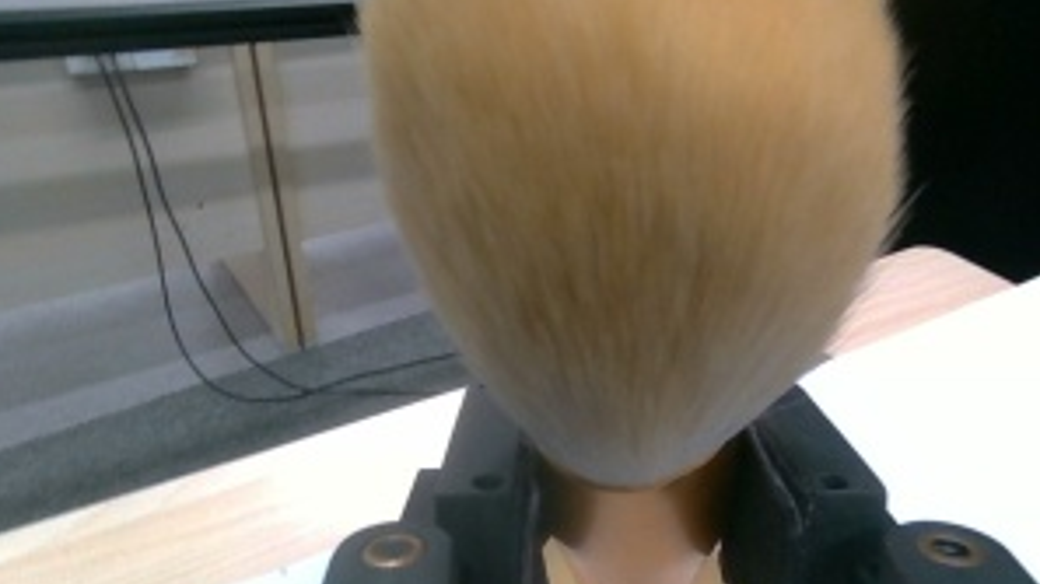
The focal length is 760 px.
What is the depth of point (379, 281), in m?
1.624
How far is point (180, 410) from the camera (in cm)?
140.8
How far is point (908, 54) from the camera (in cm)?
122.3
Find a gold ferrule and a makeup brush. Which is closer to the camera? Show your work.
Gold ferrule: at (635, 533), depth ≈ 8.7 cm
Makeup brush: at (635, 110), depth ≈ 5.3 cm
Comparison: 5.3 < 8.7
Closer to the camera: makeup brush
